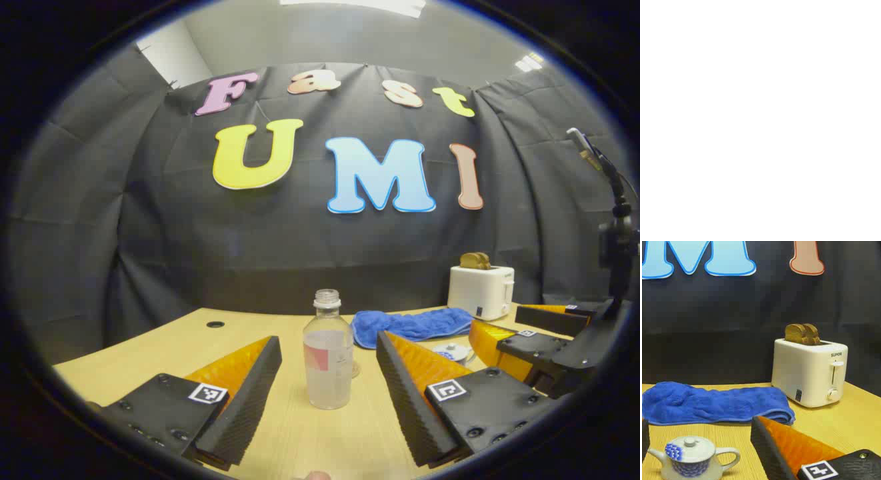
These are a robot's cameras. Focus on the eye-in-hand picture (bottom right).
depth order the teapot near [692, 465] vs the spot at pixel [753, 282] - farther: spot at pixel [753, 282]
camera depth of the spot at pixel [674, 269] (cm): 50.7
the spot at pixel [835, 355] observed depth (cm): 44.4
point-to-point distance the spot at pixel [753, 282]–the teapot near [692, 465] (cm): 57.0
